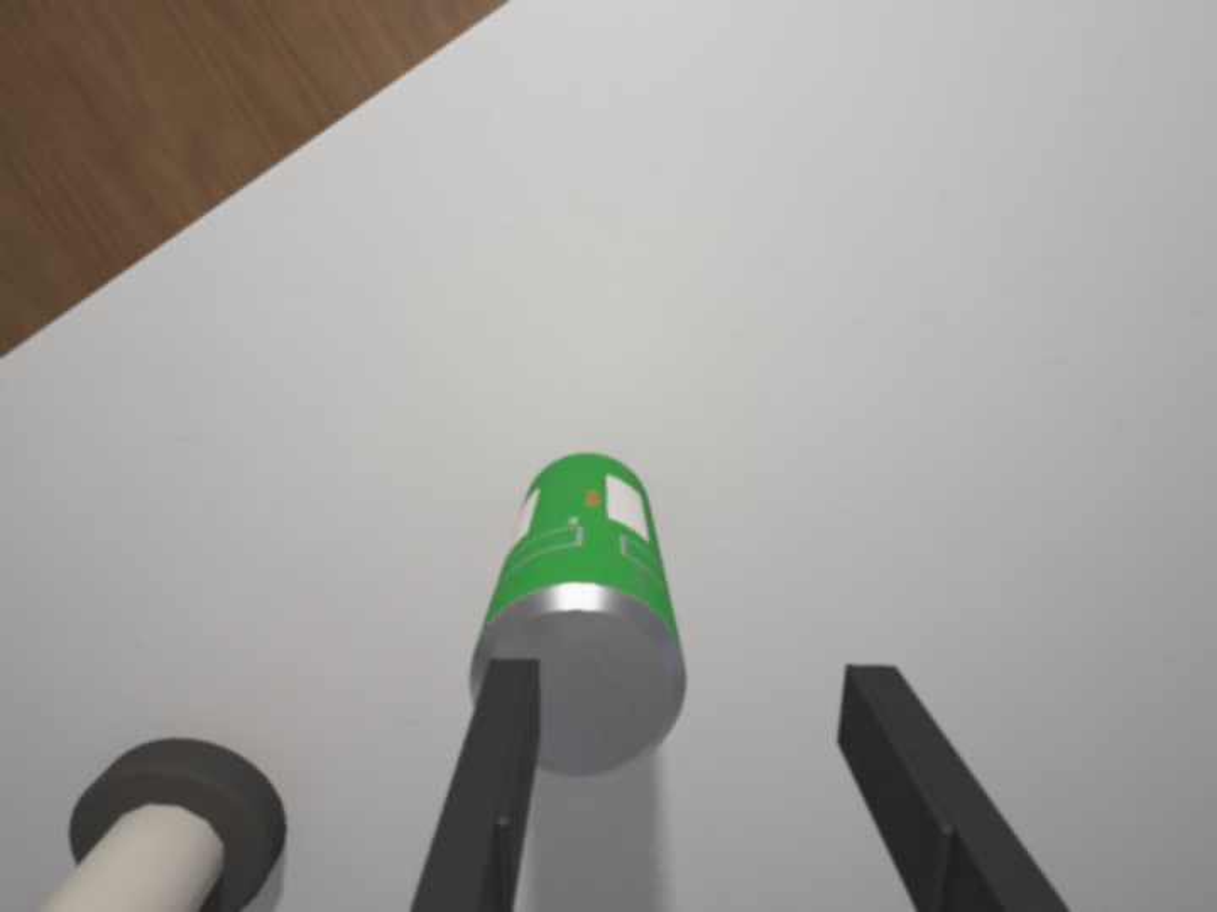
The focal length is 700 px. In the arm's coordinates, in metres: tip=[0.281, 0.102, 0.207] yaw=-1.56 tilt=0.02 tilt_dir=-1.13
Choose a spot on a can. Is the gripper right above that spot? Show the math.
Can: at (589, 617)
Where the gripper would land: (643, 480)
Gap right in the picture ≈ -0.020 m
Gap up in the picture ≈ 0.007 m (as if seen from straight overhead; perspective puts the point's pixel below the landing spot)
Picture right, in the arm's axes = (cos(yaw), sin(yaw)) = (cos(-1.56), sin(-1.56)) = (0.011, -1.000)
Picture up, in the arm's axes = (-sin(yaw), cos(yaw)) = (1.000, 0.011)
Move = gap right · picture right + gap up · picture up = -0.020 · (0.011, -1.000) + 0.007 · (1.000, 0.011) = (0.007, 0.020) m
Target = tip + move = (0.281, 0.102) + (0.007, 0.020) = (0.288, 0.122) m
Distance to move = √(0.007² + 0.020²) = 0.021 m
Lined up (within 0.02 m)? 0.021 ≥ 0.02, so no
